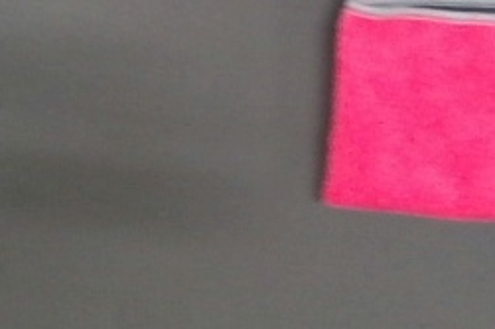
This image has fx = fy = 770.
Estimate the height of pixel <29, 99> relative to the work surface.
approx. 0.000 m

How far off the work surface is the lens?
approx. 0.416 m

